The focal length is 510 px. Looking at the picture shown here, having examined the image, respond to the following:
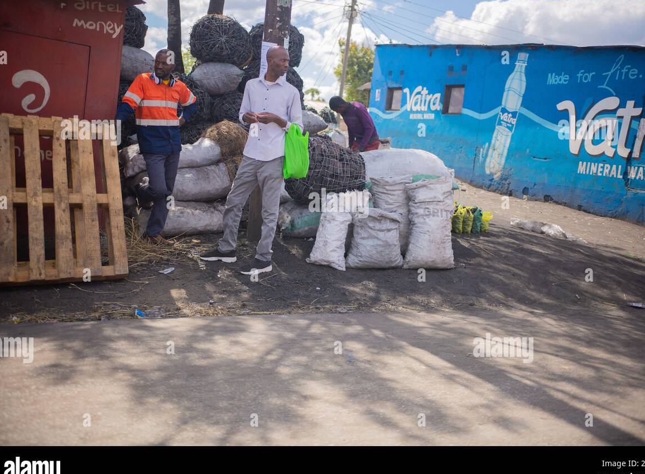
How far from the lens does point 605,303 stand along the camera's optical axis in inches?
209

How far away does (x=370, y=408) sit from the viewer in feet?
8.48

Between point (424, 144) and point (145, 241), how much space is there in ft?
42.9

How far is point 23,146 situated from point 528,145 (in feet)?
39.0

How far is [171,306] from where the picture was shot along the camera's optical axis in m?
4.12

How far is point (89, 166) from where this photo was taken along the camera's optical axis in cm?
455

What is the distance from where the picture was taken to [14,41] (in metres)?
4.65

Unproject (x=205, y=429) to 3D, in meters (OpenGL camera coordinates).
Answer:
(-0.52, -0.85, -2.30)

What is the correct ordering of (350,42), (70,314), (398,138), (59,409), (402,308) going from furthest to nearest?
1. (350,42)
2. (398,138)
3. (402,308)
4. (70,314)
5. (59,409)

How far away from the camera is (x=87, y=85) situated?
5018 millimetres

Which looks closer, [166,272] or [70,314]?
[70,314]

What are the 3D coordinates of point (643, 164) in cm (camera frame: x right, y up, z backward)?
(686, 154, -1073)

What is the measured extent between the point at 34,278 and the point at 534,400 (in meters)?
3.62

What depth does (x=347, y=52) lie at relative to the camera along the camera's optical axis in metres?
29.4

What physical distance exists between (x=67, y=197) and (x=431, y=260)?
3550 mm

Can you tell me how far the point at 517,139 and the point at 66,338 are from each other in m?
12.8

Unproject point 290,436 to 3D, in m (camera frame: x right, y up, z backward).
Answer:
(-0.14, -0.88, -2.28)

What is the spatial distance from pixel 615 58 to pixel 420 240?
29.9 feet

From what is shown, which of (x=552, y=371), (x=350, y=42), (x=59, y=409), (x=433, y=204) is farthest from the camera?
(x=350, y=42)

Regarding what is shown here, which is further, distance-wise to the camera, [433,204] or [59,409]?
[433,204]

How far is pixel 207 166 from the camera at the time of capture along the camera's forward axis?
598cm

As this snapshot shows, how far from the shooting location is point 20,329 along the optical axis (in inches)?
131

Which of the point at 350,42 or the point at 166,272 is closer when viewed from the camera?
the point at 166,272
